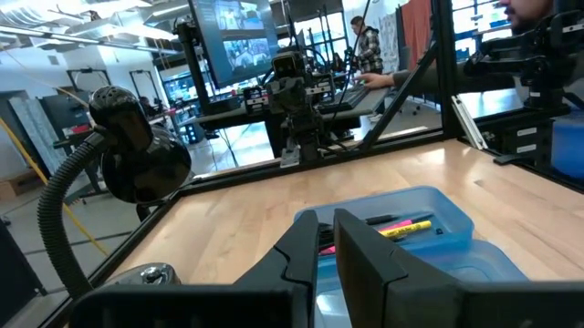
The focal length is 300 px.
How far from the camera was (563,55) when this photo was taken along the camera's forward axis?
2.157 ft

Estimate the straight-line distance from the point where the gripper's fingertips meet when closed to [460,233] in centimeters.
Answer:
30.2

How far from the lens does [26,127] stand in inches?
175.27

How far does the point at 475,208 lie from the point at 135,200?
1.686 feet

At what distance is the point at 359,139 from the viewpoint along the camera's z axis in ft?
2.80

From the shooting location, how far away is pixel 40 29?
4.34 meters

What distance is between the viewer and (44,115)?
4.55m

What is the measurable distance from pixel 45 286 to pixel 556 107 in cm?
329.8

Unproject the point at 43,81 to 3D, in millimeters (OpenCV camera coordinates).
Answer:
(-3878, -1332, 4518)

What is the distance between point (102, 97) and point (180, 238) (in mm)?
316

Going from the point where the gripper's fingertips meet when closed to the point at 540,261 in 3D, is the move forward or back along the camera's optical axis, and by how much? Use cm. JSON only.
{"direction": "forward", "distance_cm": 21.5}

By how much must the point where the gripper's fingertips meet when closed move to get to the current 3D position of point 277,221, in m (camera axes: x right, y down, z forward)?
(-0.041, 0.082, 0.439)

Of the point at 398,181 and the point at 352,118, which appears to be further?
the point at 352,118

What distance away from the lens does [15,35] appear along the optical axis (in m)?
4.31

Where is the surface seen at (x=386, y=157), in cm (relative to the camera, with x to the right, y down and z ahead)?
(22.9, -2.6, 73.6)

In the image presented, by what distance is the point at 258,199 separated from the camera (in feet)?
2.22

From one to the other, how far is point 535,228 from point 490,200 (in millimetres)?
84

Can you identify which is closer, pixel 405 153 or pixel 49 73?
pixel 405 153

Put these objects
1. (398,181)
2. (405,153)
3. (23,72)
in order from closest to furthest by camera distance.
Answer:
(398,181) < (405,153) < (23,72)

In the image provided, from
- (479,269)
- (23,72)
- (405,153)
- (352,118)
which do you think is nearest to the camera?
(479,269)

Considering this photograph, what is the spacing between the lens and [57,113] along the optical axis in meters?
4.51

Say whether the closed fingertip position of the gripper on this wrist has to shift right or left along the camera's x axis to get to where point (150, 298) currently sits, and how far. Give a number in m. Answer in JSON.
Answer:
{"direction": "left", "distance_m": 0.027}

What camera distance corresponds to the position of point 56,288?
2294 millimetres

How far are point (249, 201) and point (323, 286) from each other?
35.4 centimetres

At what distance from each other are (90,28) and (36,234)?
3.16 m

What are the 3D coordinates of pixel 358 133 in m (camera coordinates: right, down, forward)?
(0.234, -0.125, 1.085)
